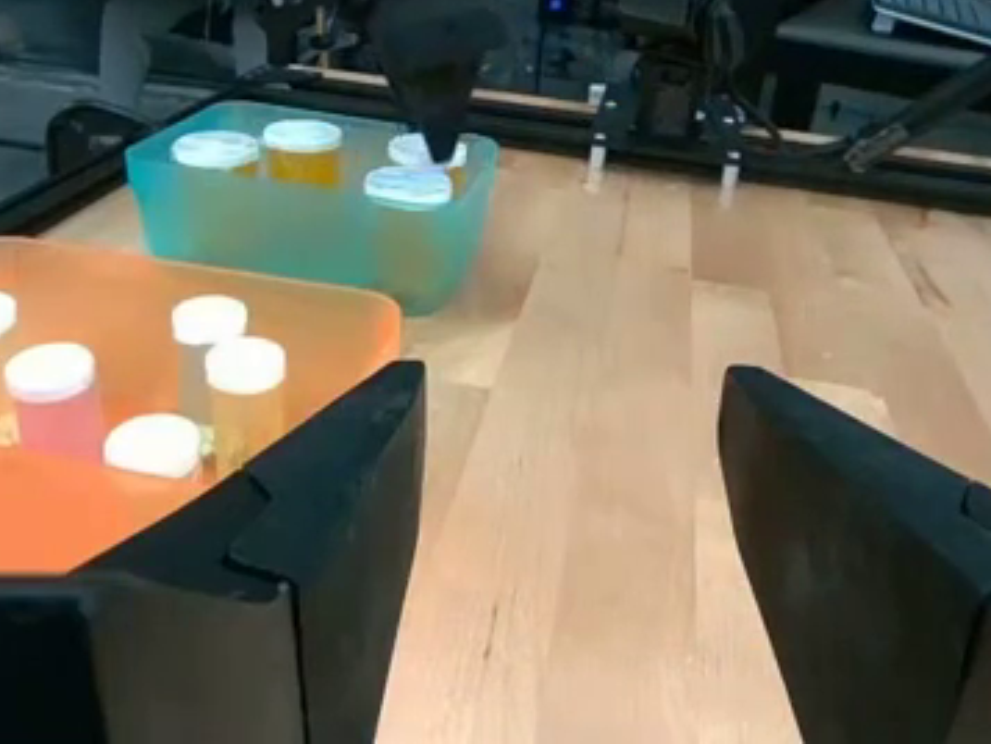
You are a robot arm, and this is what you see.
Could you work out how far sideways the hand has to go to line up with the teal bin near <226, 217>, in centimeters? 15.4 left
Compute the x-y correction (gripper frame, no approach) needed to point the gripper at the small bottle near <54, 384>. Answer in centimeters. 15.4 left and 8.4 down
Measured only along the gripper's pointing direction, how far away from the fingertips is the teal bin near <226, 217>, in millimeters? 354
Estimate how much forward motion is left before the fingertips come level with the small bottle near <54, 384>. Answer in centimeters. 16.2
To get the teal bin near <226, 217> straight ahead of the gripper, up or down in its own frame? down
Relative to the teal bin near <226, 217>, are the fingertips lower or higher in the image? lower
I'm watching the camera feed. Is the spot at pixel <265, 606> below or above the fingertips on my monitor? below
